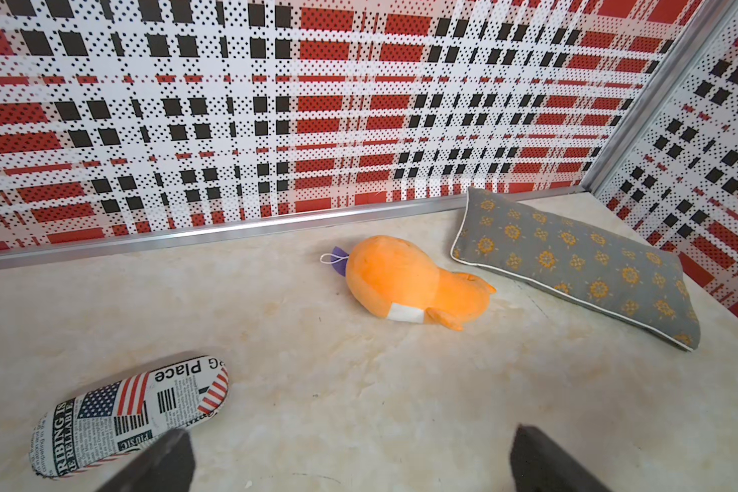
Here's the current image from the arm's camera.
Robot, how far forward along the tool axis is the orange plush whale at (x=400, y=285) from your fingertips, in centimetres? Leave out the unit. 28.1
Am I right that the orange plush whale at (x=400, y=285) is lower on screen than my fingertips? no
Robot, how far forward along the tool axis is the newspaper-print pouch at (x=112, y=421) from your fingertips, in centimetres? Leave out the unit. 14.7
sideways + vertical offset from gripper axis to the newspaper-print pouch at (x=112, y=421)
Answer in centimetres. left 21.5 / down 17.7
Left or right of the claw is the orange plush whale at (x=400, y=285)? right
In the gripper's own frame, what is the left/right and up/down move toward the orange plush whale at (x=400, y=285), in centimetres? right 6.0 / down 12.5
